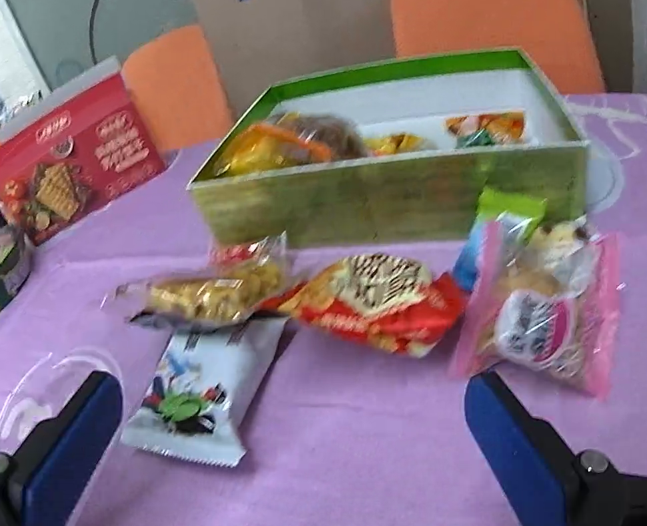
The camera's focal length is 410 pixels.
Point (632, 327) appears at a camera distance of 0.179 metres.
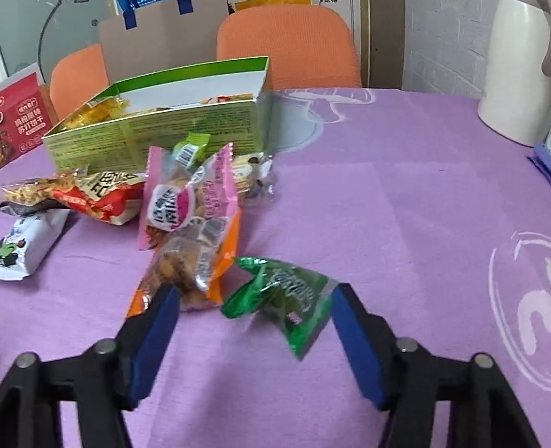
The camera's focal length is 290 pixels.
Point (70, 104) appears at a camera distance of 0.792 metres.
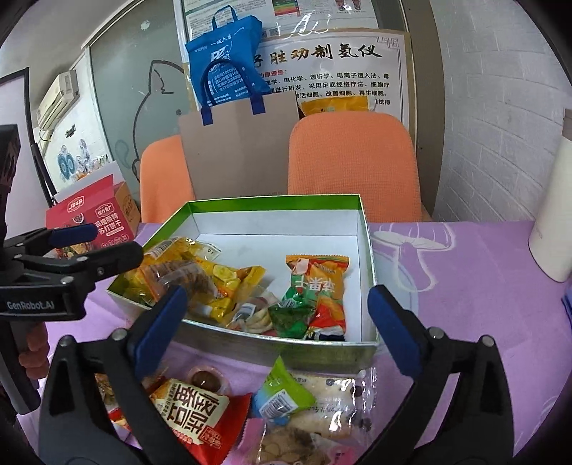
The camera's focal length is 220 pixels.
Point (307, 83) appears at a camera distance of 0.727 metres.
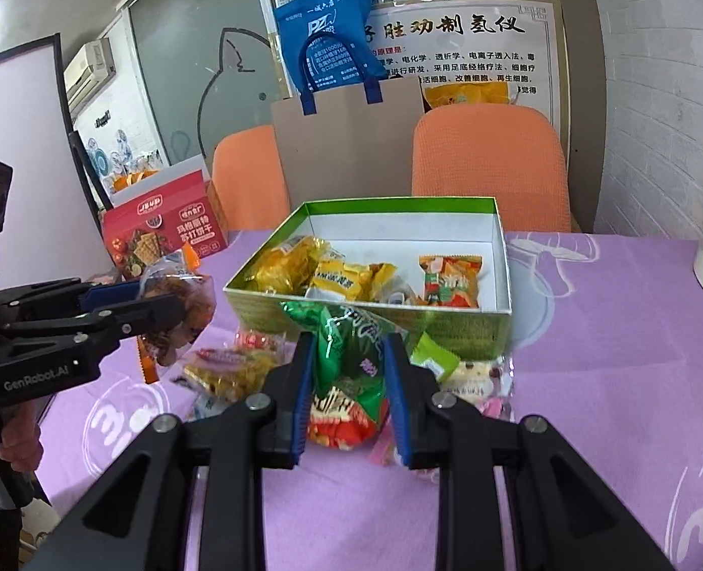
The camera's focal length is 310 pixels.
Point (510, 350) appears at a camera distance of 0.259 metres.
